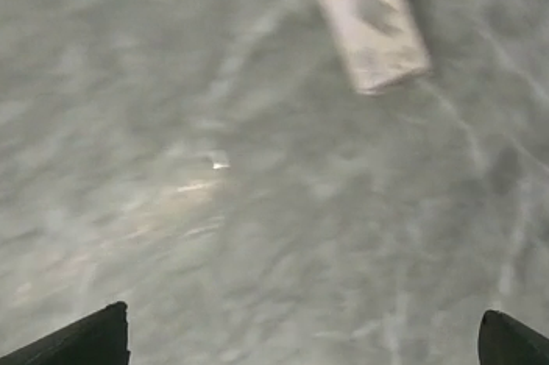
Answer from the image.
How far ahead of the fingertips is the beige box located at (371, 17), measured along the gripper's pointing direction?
I'd say 15.7 cm.
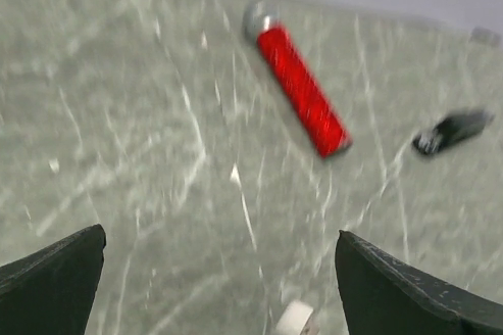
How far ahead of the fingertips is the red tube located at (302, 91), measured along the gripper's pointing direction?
I'd say 31.7 cm.
